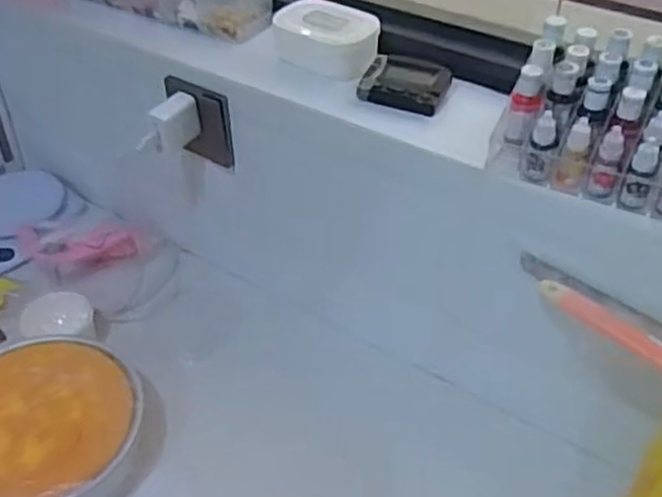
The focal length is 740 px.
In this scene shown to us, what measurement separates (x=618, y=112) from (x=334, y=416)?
460mm

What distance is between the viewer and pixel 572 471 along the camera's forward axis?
0.75 meters

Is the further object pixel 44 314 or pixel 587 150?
pixel 44 314

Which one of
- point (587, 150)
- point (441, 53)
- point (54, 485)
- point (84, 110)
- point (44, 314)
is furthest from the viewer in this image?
point (84, 110)

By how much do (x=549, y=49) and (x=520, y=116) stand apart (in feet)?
0.19

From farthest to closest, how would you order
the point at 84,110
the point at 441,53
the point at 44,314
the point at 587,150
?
the point at 84,110 → the point at 44,314 → the point at 441,53 → the point at 587,150

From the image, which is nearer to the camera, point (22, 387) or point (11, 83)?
point (22, 387)

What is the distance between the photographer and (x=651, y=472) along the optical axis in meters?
0.59

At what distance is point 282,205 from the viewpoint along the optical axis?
85.8 cm

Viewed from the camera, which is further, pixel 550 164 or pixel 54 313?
pixel 54 313

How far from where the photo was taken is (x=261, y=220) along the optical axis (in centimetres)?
88.3

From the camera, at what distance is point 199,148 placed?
81.4 centimetres

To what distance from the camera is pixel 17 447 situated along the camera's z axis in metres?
0.69

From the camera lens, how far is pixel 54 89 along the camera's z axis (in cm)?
95.1

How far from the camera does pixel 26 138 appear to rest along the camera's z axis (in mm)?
1044

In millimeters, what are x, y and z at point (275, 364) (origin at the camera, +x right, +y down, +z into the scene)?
(-68, 141, 887)

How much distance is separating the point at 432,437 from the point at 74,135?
597mm

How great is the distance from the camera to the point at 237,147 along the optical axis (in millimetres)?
811

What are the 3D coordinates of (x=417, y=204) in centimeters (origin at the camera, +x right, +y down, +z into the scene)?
(8.7, -4.4, 75.4)

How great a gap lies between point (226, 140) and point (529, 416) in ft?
1.46

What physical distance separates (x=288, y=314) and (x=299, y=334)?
0.03 m

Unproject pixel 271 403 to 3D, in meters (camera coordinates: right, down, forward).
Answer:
(-0.071, 0.182, 0.861)

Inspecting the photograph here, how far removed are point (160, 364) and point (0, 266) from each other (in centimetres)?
27.8
